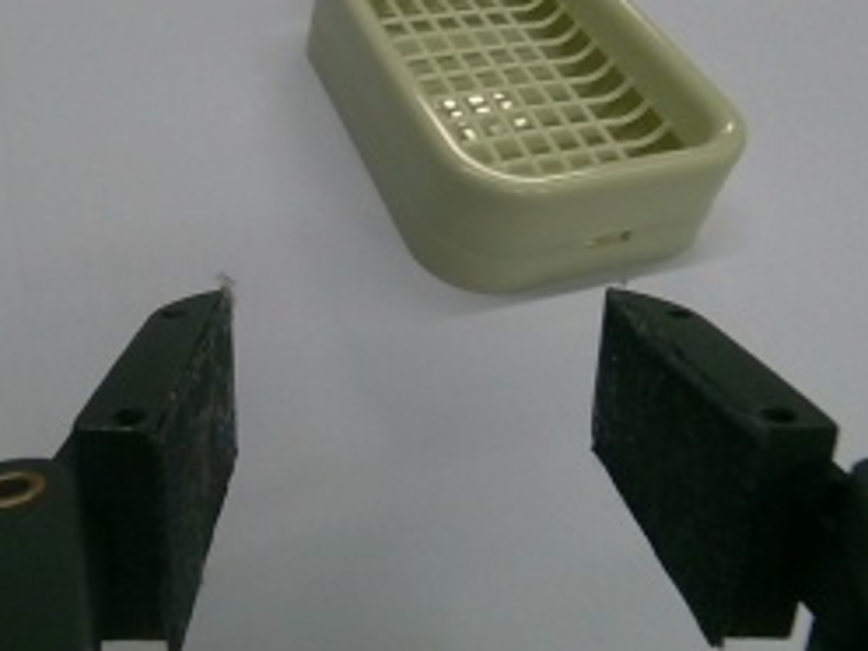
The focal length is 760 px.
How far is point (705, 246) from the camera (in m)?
0.209
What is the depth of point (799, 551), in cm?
7.3
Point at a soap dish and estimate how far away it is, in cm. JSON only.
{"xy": [519, 103], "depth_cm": 21.2}
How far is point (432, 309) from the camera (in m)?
0.187
